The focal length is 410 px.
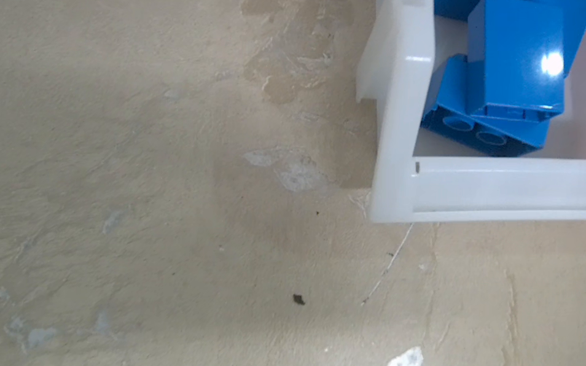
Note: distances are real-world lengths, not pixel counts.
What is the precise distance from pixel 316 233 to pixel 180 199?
0.06 metres

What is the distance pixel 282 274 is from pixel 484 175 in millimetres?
90

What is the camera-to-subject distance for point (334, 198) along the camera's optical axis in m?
0.18

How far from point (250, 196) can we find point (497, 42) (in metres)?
0.11

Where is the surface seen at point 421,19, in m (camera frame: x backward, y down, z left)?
(-0.107, -0.041, -0.035)

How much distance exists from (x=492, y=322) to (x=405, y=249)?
0.05m

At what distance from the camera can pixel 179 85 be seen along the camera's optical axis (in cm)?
18.8

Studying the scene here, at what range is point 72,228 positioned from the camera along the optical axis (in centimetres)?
18.2

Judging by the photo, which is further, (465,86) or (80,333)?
(80,333)

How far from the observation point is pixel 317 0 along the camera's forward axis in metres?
0.19

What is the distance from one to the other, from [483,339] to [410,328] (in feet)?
0.12

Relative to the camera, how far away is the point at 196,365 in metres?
0.17

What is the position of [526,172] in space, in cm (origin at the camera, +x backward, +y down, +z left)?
(-13.7, -0.4, -8.5)

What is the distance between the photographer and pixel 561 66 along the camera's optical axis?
0.14 m

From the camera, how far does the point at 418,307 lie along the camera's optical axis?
0.17m

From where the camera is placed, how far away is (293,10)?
191 mm

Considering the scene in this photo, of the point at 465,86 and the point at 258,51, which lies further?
the point at 258,51

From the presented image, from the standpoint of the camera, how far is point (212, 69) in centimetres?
18.8

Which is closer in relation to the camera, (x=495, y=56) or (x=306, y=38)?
(x=495, y=56)

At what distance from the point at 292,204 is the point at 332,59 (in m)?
0.06

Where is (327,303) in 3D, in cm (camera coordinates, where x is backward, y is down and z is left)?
(-17.6, 4.8, -1.5)
